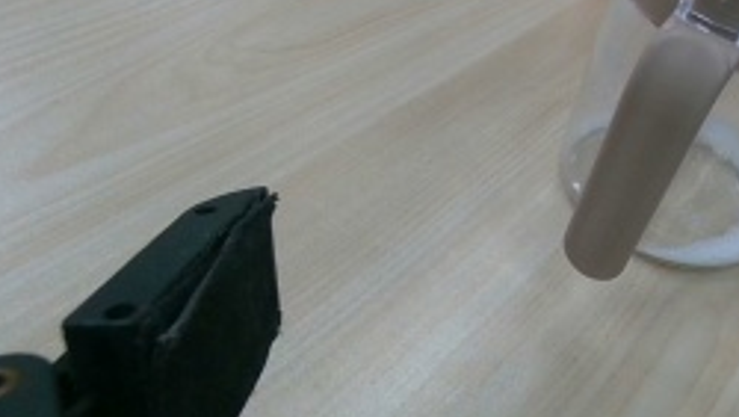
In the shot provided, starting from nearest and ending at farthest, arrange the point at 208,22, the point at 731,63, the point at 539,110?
the point at 731,63 → the point at 539,110 → the point at 208,22

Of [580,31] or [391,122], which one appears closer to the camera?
[391,122]

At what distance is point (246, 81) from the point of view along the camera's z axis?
0.819 ft

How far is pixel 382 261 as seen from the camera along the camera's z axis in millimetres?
196

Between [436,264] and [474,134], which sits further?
[474,134]

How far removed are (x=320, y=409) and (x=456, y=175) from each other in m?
0.09

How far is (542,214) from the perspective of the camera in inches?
8.21

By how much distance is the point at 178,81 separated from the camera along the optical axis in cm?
24.8

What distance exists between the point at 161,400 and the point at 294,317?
11.4cm

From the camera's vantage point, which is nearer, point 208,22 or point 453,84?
point 453,84

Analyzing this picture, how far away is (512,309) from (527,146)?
0.232ft

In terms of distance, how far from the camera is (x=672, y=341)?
0.581ft

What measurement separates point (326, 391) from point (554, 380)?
0.06m

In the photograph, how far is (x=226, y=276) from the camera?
0.08 meters

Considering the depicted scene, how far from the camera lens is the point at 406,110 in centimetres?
24.1

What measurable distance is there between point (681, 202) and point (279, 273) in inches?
4.65

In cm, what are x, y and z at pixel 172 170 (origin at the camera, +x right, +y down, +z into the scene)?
(-6.2, -1.3, 21.9)

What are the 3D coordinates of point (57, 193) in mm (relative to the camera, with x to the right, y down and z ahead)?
(-94, -5, 211)

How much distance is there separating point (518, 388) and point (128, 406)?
0.396ft

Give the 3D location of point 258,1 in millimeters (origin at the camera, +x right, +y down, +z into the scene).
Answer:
(-47, -91, 287)

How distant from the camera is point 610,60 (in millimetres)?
173

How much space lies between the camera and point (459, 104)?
0.803 feet

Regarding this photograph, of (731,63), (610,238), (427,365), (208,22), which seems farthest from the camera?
(208,22)
